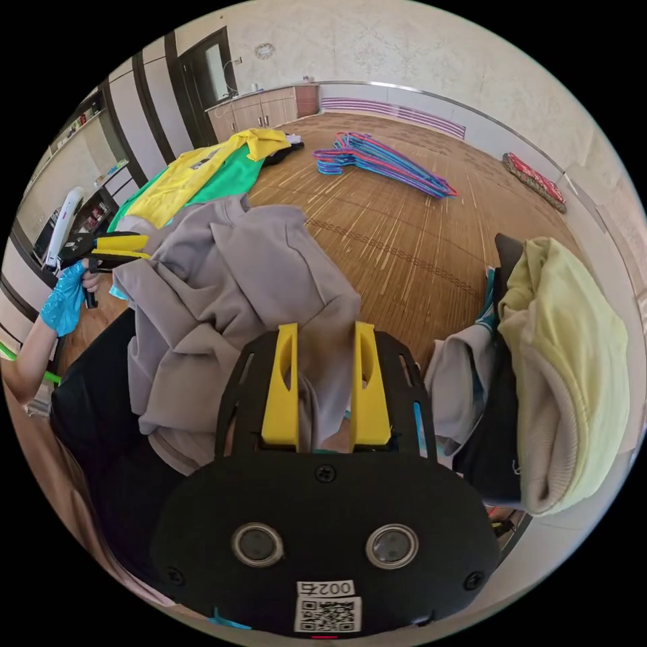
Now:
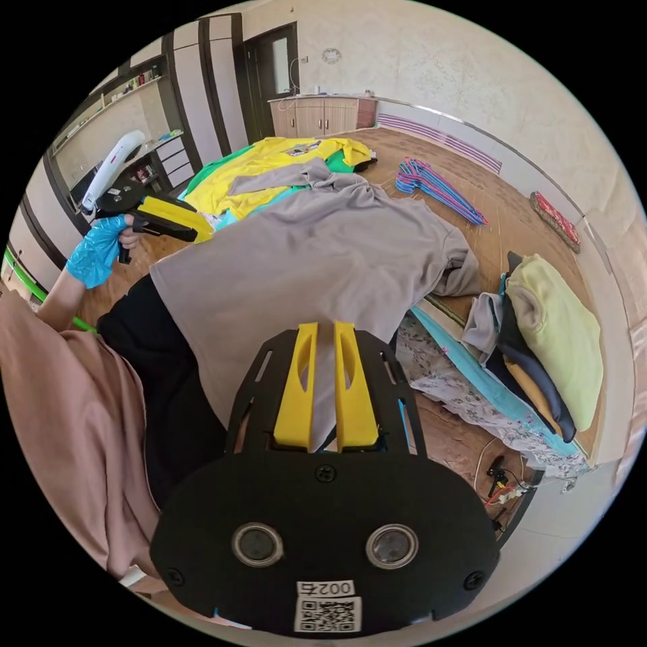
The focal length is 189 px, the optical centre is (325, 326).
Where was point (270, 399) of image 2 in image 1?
on the gripper
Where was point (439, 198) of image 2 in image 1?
[382, 172]
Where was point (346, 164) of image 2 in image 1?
[251, 159]
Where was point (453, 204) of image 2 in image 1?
[402, 176]
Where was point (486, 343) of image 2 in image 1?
[454, 429]
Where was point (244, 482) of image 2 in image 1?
on the gripper
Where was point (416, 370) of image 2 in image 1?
hidden
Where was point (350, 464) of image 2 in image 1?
on the gripper
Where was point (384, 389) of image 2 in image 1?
on the gripper
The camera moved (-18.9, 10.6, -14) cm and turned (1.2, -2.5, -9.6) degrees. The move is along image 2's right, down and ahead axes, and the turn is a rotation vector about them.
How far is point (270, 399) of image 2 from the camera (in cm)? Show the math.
In image 1: it moves with the camera, so can't triangulate
Depth ≈ 7.1 cm
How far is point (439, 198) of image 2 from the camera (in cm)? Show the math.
In image 1: (382, 172)
Lens distortion: too large to triangulate
Depth ≈ 53.7 cm
